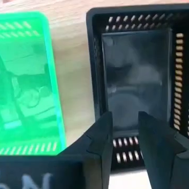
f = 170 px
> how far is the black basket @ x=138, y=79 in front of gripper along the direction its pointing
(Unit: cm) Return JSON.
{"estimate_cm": 10.7}
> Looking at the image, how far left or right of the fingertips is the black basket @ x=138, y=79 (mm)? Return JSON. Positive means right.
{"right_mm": 28}
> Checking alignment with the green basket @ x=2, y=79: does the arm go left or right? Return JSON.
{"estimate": "left"}
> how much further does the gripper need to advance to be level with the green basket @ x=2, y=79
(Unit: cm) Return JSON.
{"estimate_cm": 10.0}
